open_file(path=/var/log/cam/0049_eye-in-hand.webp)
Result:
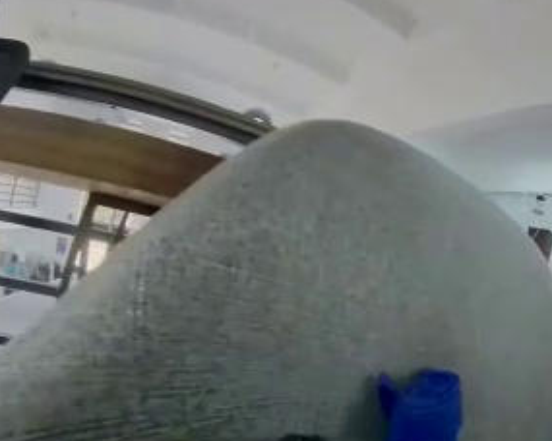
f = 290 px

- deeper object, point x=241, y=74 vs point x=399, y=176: point x=241, y=74
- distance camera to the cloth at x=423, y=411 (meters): 0.122
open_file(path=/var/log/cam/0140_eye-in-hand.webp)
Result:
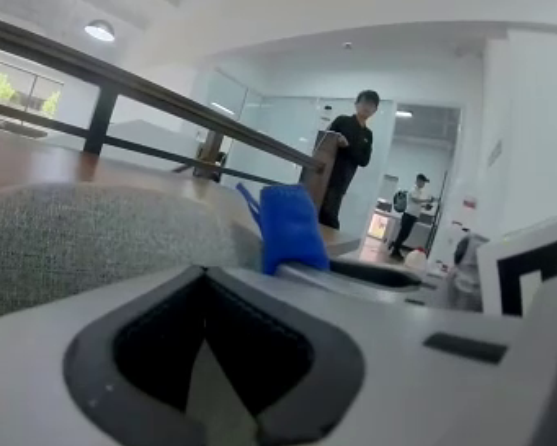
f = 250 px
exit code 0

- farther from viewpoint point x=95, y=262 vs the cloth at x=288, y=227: cloth at x=288, y=227
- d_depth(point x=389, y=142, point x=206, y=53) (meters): 0.869
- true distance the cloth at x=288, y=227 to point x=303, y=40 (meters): 2.513
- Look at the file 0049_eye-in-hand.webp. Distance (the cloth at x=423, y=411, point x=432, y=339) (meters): 0.043
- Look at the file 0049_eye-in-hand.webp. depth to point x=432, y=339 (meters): 0.147
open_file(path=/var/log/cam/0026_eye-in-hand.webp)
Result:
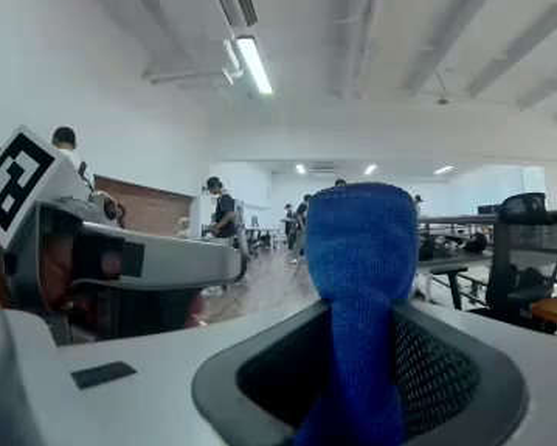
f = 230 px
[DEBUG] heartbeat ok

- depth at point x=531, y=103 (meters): 2.522
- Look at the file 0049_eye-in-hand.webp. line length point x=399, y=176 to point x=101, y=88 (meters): 0.810
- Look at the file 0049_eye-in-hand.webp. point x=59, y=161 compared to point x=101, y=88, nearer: point x=59, y=161
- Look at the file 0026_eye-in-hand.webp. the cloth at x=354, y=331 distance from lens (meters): 0.100
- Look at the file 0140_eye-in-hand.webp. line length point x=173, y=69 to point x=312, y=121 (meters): 2.549
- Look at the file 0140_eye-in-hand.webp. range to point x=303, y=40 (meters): 2.010
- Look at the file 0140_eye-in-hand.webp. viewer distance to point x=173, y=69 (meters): 3.333
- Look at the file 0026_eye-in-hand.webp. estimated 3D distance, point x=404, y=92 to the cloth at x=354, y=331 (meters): 4.775
